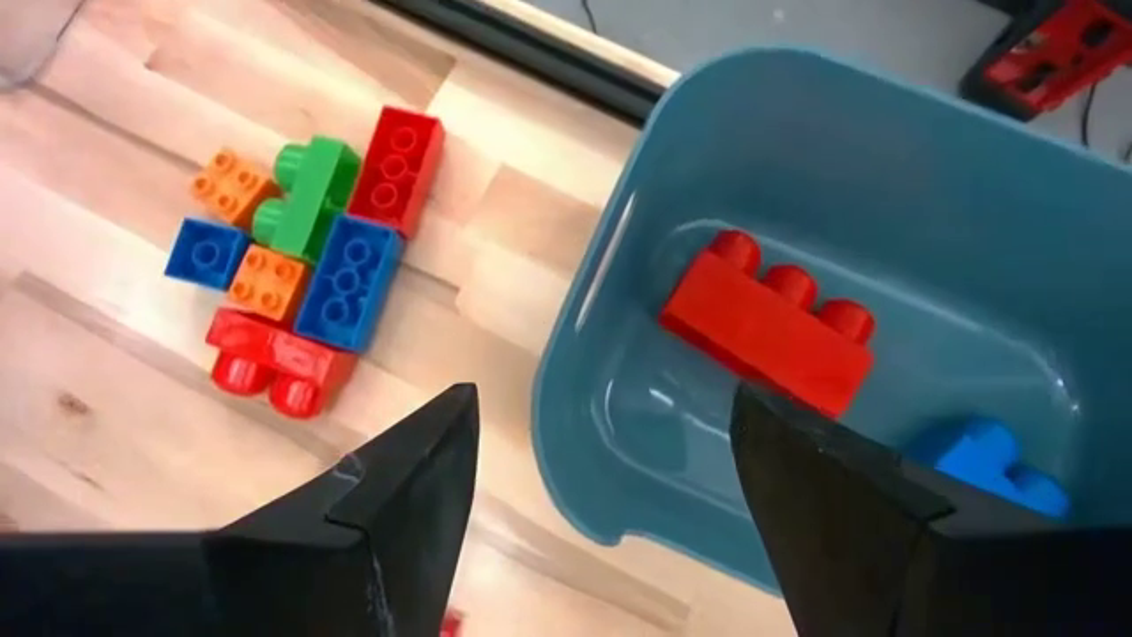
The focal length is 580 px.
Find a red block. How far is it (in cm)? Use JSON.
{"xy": [770, 328], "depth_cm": 26.9}
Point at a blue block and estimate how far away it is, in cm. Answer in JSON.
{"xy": [982, 450], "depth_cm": 26.4}
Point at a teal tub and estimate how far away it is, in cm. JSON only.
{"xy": [619, 356], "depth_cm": 30.1}
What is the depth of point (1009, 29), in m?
1.211
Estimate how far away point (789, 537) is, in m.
0.085
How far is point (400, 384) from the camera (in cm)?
30.3
